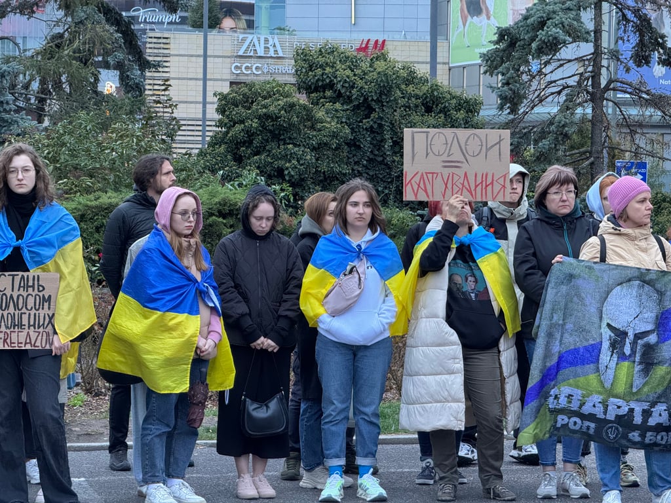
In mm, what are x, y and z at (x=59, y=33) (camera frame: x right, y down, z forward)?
(-7417, -5851, 26266)

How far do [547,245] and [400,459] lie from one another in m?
2.42

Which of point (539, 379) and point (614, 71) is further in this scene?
point (614, 71)

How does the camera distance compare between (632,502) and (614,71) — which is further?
(614,71)

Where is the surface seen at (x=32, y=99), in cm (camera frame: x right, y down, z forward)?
(-799, -400, 2578)

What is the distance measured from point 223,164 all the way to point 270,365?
1418cm

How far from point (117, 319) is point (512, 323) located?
252 centimetres

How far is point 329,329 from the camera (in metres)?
6.30

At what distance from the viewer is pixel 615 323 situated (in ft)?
19.5

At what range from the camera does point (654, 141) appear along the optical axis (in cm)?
2058

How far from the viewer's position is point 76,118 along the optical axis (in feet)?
57.0

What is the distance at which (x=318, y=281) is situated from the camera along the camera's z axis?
6418mm

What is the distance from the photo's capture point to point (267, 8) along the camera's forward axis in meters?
61.4

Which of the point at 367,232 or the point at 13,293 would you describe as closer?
the point at 13,293

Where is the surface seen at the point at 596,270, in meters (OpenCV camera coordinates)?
(1.60, 0.11, 5.98)

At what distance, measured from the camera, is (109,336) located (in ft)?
19.6

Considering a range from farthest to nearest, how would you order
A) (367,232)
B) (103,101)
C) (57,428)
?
(103,101) > (367,232) > (57,428)

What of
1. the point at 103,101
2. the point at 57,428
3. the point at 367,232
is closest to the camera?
the point at 57,428

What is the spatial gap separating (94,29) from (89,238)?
14.4m

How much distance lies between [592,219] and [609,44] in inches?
1356

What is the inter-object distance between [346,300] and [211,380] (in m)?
1.00

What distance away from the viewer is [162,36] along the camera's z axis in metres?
55.0

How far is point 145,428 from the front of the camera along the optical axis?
5.95 m
